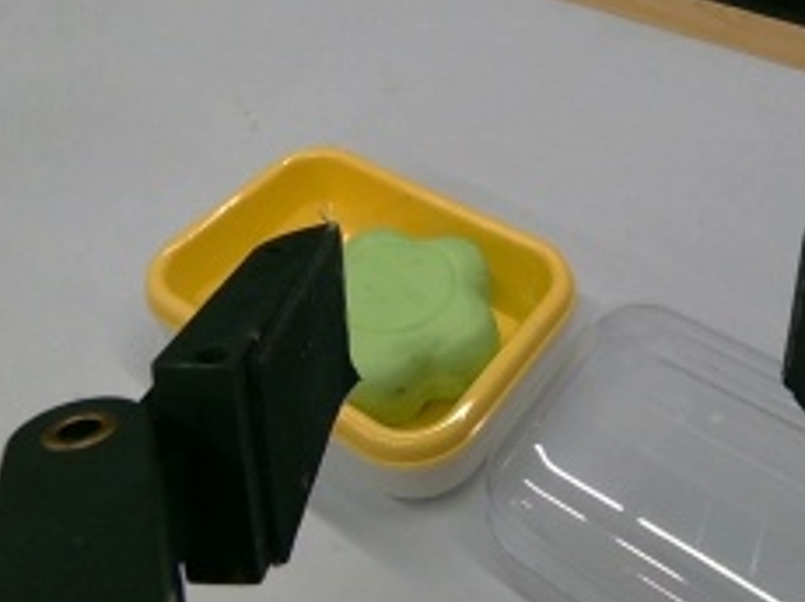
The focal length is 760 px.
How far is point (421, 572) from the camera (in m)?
0.219
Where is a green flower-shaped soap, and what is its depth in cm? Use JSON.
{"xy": [425, 330], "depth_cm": 22.4}
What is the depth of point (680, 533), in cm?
22.3
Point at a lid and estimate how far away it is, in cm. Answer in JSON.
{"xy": [691, 537], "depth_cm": 22.3}
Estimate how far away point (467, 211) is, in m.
0.270
